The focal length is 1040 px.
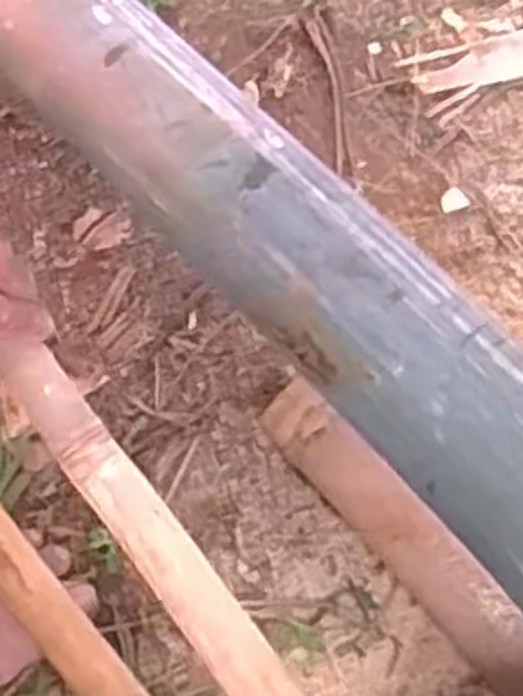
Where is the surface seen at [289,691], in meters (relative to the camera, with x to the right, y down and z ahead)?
(0.011, 0.152, 0.482)

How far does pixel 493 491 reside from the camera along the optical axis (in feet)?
1.427

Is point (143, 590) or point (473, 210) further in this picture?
point (473, 210)

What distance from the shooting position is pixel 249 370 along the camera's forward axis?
2.236 feet

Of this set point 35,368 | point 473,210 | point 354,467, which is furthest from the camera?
point 473,210

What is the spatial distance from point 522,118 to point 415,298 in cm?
36.9

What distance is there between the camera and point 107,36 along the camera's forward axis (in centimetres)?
52.5

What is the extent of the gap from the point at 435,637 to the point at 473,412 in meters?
0.231

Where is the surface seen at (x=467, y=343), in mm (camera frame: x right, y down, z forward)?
(86, -3, 456)

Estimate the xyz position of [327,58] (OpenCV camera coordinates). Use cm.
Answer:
(4.8, -21.5, 77.0)

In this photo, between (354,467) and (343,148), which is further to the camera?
(343,148)

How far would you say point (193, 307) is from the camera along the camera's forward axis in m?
0.689

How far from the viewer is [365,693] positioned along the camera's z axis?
610 millimetres

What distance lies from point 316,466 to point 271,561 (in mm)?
67

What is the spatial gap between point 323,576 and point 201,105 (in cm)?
29.0

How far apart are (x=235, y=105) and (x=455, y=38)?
35.2 centimetres

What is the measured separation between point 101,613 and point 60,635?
4.6 cm

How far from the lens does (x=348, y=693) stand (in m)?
0.609

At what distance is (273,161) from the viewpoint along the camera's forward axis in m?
0.495

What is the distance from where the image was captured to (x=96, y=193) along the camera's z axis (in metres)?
0.718

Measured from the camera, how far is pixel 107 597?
61.0cm

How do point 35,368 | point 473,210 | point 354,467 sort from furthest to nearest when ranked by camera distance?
1. point 473,210
2. point 354,467
3. point 35,368

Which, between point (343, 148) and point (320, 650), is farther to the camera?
point (343, 148)
